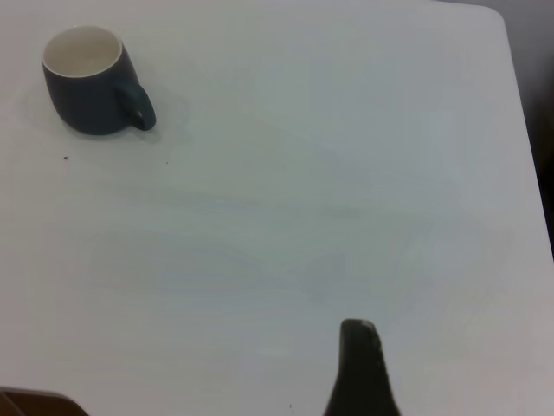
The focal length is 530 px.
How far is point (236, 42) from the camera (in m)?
0.687
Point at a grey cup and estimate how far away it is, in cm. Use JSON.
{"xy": [87, 96], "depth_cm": 53.9}
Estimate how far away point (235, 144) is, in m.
0.599
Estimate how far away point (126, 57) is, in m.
0.556
